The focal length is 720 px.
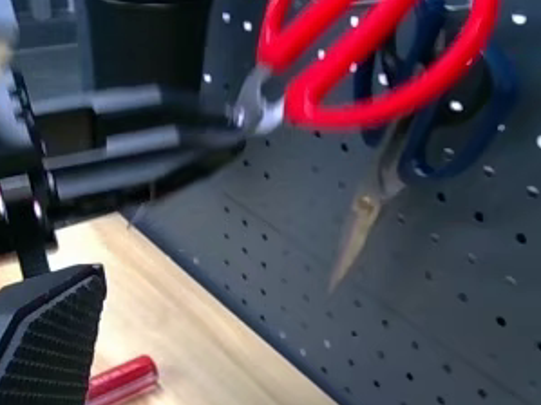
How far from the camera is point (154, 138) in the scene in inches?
9.70

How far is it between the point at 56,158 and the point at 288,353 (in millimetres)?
310

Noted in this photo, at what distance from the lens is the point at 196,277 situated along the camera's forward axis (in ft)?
1.953

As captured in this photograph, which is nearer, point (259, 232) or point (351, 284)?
point (351, 284)

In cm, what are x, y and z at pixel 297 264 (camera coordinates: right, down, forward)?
(1.8, 4.1, 46.2)

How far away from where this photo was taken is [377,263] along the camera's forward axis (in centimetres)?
39.3

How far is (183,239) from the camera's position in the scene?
1.959 feet

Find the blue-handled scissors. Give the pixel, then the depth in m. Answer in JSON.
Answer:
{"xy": [453, 132], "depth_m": 0.312}

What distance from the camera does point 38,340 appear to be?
80 millimetres

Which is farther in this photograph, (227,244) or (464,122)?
(227,244)

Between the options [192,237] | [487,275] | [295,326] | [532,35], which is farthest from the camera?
[192,237]

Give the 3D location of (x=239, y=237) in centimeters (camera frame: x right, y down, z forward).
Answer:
(-2.2, 2.6, 51.8)

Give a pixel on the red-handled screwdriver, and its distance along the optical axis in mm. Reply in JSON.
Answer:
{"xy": [120, 380], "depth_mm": 468}

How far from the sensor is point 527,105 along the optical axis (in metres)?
0.283

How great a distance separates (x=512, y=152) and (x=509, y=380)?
0.375ft

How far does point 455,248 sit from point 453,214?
1.8 cm

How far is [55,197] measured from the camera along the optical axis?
22.5 cm

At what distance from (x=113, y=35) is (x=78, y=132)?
15.1 centimetres

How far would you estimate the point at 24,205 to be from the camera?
0.218 meters
